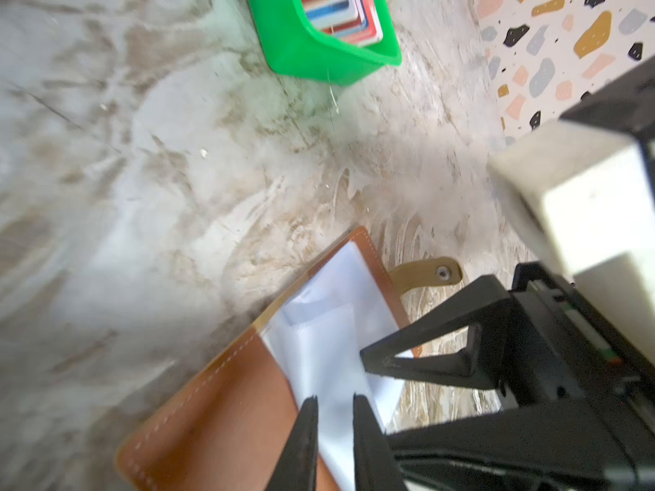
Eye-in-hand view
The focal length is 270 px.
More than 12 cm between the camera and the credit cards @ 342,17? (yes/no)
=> yes
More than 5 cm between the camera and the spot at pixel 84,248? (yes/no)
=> yes
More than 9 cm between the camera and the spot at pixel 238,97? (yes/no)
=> yes
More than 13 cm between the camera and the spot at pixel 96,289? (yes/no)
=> no
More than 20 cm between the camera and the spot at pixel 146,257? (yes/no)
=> no
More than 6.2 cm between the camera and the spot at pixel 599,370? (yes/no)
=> yes
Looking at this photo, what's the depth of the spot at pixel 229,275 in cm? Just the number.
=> 12.7
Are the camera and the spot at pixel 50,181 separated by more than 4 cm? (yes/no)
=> yes
